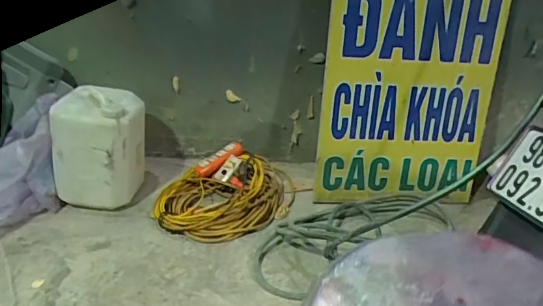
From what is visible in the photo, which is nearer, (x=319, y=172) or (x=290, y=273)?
(x=290, y=273)

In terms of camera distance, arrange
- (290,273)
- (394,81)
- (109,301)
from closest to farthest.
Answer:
(109,301)
(290,273)
(394,81)

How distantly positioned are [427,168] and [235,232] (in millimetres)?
716

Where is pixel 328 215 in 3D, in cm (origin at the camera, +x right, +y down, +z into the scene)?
(18.9, 20.6, 155.2)

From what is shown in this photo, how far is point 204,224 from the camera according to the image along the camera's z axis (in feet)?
4.82

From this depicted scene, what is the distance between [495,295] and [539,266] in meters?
0.02

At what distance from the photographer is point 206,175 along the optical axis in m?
1.60

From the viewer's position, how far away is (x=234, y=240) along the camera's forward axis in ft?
4.83

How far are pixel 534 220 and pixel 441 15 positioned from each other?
0.98 meters

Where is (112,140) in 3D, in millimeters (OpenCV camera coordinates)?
(-468, -37, 1375)

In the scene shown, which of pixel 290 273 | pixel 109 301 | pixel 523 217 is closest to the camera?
pixel 523 217

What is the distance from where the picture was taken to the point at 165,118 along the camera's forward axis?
1.71 m

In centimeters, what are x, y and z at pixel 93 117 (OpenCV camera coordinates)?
(-51.9, -10.3, 136.4)

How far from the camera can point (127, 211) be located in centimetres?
152.5

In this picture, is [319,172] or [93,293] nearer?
[93,293]

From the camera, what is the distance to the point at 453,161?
1.67m

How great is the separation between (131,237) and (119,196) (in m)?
0.15

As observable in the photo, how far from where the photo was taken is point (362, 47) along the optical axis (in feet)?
5.08

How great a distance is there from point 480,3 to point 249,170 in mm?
948

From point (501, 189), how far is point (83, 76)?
4.423ft

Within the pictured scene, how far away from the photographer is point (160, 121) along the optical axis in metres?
1.70

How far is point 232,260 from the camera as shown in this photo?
1407 mm
